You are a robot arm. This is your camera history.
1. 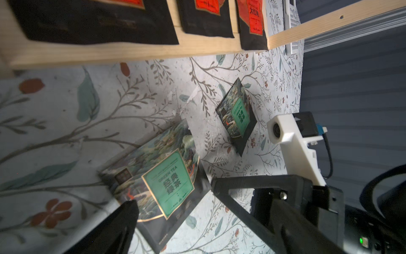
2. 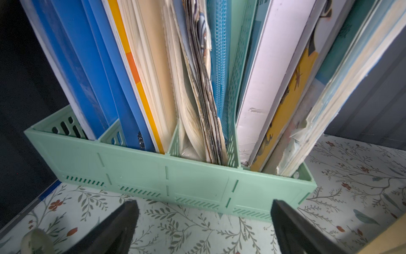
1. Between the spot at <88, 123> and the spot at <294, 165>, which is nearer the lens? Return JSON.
{"answer": "spot at <294, 165>"}
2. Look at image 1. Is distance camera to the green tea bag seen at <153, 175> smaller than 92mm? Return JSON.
{"answer": false}
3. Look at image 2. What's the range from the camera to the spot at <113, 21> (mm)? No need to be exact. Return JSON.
{"answer_mm": 126}
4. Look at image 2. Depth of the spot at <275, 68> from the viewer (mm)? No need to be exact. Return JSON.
{"answer_mm": 161}
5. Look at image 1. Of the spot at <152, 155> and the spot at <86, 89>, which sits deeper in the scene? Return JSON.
{"answer": "spot at <152, 155>"}
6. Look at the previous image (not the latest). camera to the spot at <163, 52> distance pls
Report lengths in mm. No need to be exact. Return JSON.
{"answer_mm": 102}
